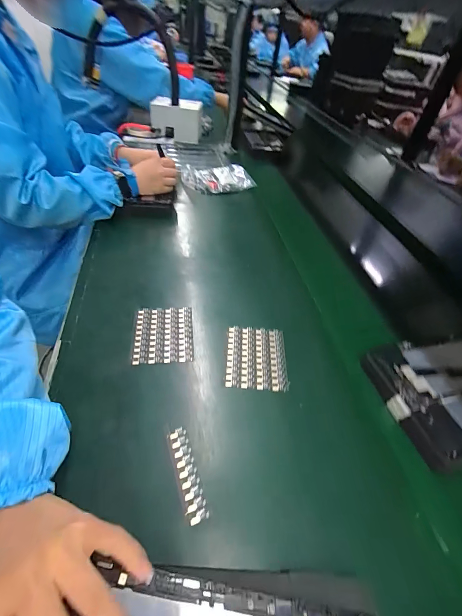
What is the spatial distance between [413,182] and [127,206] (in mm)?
1022

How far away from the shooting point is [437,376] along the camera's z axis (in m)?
0.38

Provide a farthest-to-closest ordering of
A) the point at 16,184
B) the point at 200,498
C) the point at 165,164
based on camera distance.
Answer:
1. the point at 165,164
2. the point at 16,184
3. the point at 200,498

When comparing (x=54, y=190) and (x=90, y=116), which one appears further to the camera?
(x=90, y=116)

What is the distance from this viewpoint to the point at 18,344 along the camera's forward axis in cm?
29.6

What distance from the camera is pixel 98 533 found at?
0.688 ft

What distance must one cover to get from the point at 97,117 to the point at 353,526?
52.73 inches

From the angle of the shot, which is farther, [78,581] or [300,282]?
[300,282]

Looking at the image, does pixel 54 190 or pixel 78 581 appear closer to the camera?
pixel 78 581

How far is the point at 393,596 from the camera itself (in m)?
0.32

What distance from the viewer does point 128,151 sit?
694 millimetres

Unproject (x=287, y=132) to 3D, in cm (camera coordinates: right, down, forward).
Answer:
(23.4, -73.2, 123.4)

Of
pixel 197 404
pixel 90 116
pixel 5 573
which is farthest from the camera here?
pixel 90 116

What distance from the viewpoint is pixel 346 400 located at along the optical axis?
446 mm

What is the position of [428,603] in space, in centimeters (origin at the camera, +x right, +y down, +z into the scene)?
(20.1, 30.2, 30.1)

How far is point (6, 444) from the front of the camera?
0.764 ft

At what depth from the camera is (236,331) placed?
0.43 m

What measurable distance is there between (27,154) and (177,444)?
0.50 meters

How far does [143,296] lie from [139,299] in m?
0.01

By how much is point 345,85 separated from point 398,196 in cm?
87.6

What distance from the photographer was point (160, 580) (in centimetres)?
21.9

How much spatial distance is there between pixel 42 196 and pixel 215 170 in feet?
1.46

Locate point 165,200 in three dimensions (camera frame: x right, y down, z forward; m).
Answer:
(-0.141, -0.231, 0.638)
